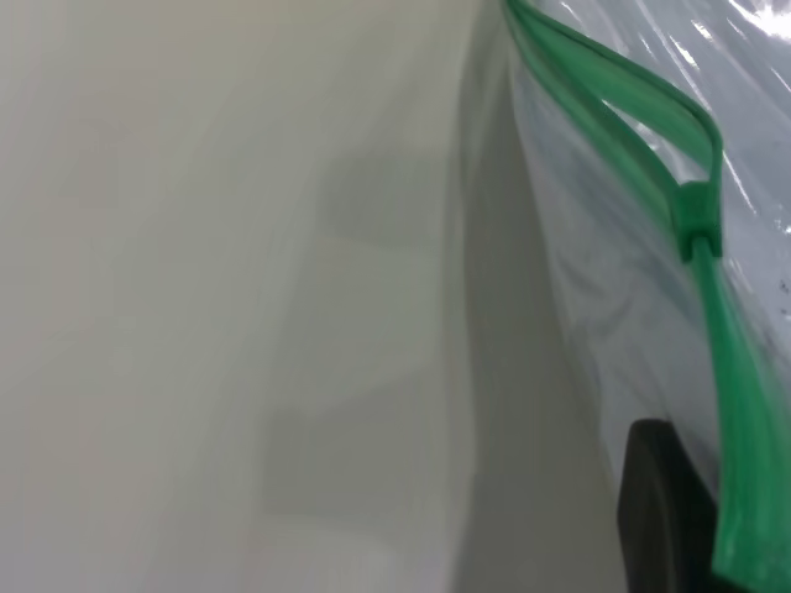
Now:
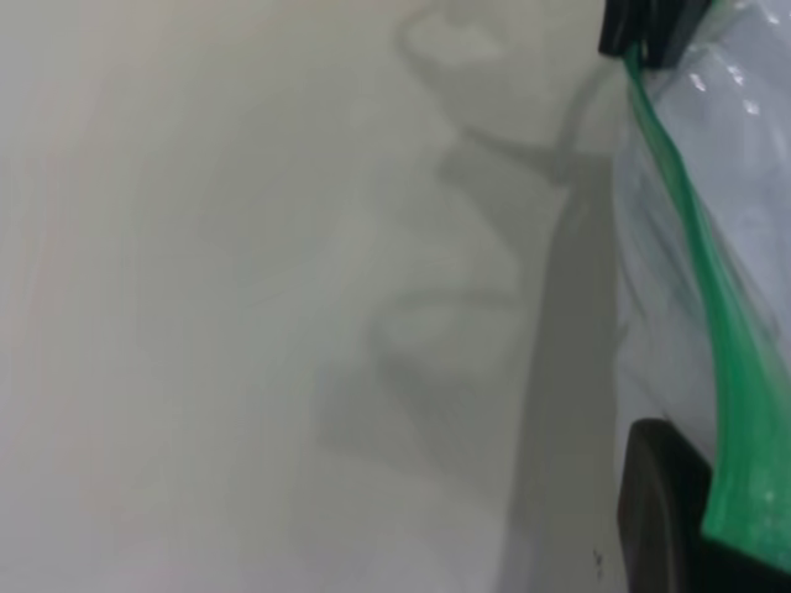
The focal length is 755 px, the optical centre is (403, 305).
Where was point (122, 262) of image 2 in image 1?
[8, 186]
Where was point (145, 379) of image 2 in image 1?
[9, 331]
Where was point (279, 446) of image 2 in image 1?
[166, 436]
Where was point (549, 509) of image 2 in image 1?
[483, 554]
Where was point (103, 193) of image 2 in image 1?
[0, 101]
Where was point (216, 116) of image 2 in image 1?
[154, 35]
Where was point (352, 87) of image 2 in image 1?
[321, 30]
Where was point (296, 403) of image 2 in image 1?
[195, 386]
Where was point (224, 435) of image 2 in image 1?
[98, 413]
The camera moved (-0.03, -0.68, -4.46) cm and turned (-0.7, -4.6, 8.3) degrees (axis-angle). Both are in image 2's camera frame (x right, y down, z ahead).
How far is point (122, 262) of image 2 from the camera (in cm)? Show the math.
In image 1: (8, 186)
Lens distortion: small
Without the rotation = (8, 186) rotated by (0.7, 4.6, -8.3) degrees = (69, 233)
Shift in x = 69 - 122 = -53 px
Pixels from centre = 69 - 403 = -334 px
Depth = (focal length × move right - pixels from centre × move ahead) / shift = (755 × (-0.03) - (-334) × (-4.46)) / (-53) = (-22.65 - 1489.64) / (-53) = -1512.29 / (-53) = 28.5 cm
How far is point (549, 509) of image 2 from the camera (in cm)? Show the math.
In image 1: (483, 554)
Lens distortion: small
Without the rotation = (483, 554) rotated by (0.7, 4.6, -8.3) degrees = (579, 528)
Shift in x = 579 - 549 = 30 px
Pixels from centre = 579 - 403 = 176 px
Depth = (focal length × move right - pixels from centre × move ahead) / shift = (755 × (-0.03) - 176 × (-4.46)) / 30 = (-22.65 - (-784.96)) / 30 = 762.31 / 30 = 25.4 cm
